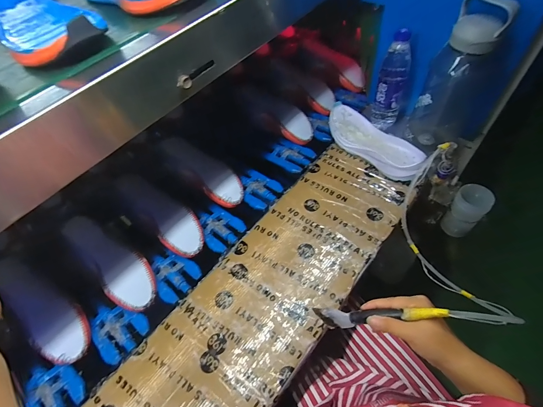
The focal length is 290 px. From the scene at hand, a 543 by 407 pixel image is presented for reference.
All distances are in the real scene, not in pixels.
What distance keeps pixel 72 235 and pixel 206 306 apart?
0.32 meters

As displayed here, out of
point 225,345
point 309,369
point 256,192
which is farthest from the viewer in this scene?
point 256,192

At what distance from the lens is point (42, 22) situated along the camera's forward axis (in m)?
0.39

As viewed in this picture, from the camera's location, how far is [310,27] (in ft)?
3.15

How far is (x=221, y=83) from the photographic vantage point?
0.81 metres

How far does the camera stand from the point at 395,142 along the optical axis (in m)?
0.69

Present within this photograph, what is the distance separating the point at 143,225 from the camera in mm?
650

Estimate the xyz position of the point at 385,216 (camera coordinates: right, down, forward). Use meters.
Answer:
(0.241, 0.028, 0.609)

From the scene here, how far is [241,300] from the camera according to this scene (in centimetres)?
53.6

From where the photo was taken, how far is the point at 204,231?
688 millimetres

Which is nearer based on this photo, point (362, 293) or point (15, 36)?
point (15, 36)

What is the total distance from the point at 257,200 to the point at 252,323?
0.30 metres

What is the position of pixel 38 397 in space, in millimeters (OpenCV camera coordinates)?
(-413, 344, 512)

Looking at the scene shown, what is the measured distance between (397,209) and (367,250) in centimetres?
12.0

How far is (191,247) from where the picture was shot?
63.6 cm

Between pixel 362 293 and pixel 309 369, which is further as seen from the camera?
pixel 362 293

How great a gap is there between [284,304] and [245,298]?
7.2 cm

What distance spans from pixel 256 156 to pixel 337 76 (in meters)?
0.40

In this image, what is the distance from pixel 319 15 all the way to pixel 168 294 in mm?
911

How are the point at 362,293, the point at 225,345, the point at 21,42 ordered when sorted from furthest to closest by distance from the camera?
1. the point at 362,293
2. the point at 225,345
3. the point at 21,42

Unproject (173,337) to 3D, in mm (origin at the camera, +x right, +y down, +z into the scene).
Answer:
(-174, 238, 511)

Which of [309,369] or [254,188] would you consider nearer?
[309,369]

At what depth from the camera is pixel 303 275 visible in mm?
550
